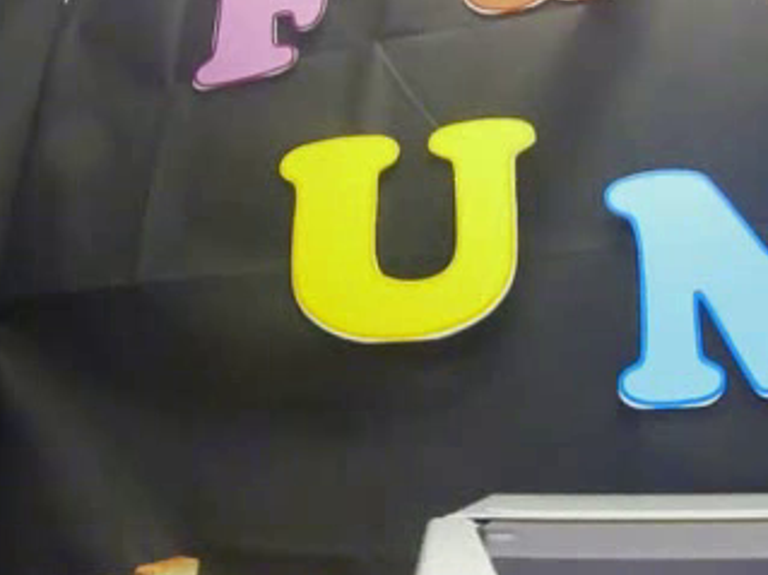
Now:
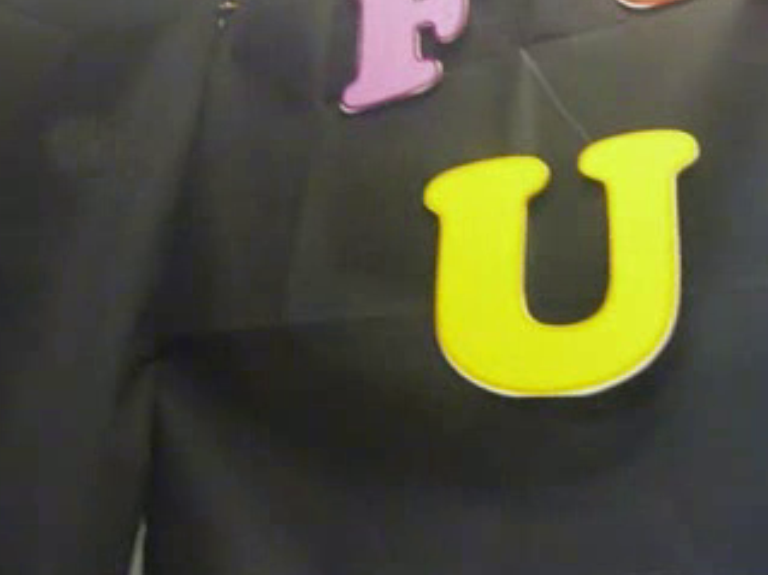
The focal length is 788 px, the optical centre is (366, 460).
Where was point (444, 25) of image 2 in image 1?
[302, 15]
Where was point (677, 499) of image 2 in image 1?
[518, 425]
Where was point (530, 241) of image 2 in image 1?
[382, 208]
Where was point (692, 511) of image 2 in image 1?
[529, 435]
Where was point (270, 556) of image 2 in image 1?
[123, 505]
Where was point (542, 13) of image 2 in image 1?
[395, 12]
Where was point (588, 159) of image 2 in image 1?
[437, 140]
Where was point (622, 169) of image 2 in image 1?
[467, 149]
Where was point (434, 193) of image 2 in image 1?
[289, 165]
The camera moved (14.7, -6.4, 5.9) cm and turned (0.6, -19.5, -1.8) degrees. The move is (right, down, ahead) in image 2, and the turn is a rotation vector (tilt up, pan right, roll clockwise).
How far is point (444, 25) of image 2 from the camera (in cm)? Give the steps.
Same point in image 1: (302, 15)
Lens distortion: too large to triangulate
Depth by eye ≈ 88.2 cm
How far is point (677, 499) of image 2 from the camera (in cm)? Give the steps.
Same point in image 1: (518, 425)
Lens distortion: too large to triangulate
Depth by eye ≈ 65.4 cm
